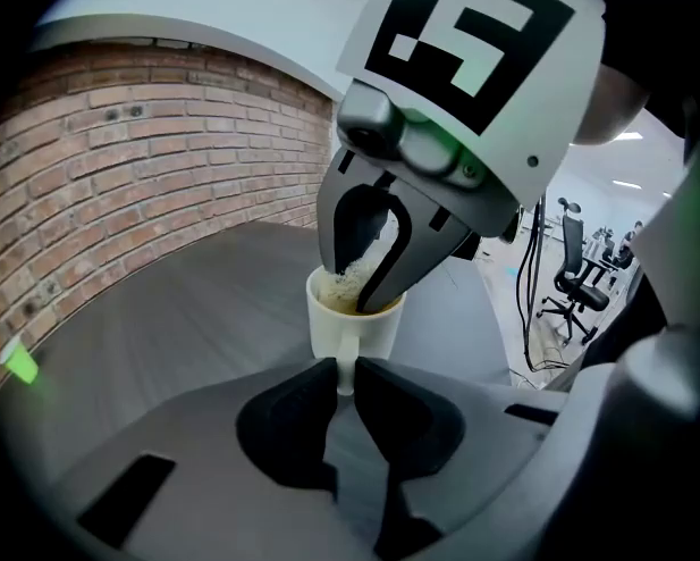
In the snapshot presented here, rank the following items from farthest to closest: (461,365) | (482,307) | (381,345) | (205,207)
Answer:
(205,207), (482,307), (461,365), (381,345)

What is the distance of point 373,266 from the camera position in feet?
0.51

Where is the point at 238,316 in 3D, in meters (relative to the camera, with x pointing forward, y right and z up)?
(0.230, -0.167, -0.055)

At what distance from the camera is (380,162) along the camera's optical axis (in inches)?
4.11

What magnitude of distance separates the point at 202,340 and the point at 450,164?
1.033 feet

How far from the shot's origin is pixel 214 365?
0.16 meters

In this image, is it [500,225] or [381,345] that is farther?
[381,345]

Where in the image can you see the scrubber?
(357, 278)

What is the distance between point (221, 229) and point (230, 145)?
1.118ft

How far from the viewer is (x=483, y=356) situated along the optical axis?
185 mm

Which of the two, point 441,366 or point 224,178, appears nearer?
point 441,366

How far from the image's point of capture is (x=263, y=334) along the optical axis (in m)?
0.21

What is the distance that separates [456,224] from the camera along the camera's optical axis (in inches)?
3.93

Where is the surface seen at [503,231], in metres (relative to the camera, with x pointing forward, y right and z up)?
(0.082, 0.093, 0.029)

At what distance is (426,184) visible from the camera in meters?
0.10

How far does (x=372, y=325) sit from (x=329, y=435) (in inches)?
4.37

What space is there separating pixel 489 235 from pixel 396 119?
8.7cm

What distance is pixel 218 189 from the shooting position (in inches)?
20.10

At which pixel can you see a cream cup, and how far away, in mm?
(354, 324), 108 mm
